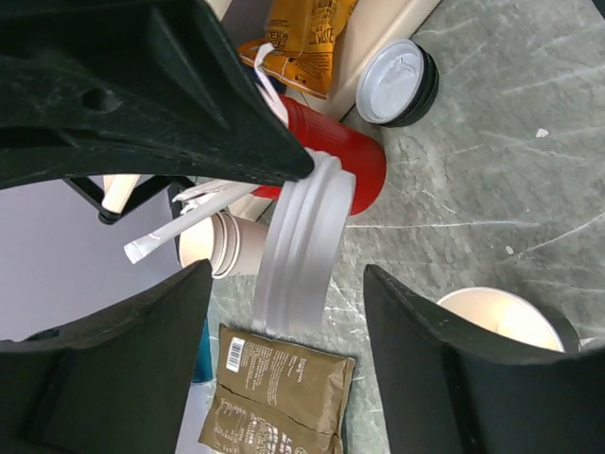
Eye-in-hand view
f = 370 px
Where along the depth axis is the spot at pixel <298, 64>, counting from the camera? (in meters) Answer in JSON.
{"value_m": 0.483}
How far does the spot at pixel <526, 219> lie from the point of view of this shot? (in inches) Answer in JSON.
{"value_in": 12.8}
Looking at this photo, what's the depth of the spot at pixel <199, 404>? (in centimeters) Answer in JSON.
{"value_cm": 67.3}
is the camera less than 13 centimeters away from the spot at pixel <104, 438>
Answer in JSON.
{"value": true}
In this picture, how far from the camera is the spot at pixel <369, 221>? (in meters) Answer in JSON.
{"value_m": 0.452}
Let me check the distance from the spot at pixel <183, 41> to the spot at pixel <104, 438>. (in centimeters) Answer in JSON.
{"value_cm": 12.5}
